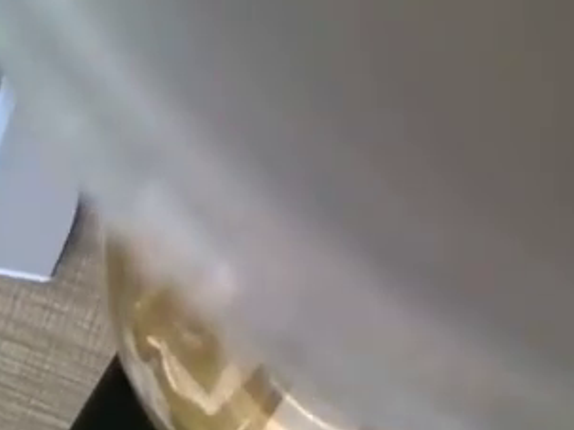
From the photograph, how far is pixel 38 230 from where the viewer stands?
163mm

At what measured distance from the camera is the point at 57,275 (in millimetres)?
198

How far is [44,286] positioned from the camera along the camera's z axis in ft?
0.649

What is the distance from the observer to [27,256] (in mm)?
167

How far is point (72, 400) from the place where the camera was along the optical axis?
19.4cm

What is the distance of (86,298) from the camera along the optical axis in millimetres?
196

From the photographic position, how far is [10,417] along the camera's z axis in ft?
0.638

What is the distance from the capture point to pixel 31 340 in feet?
0.645
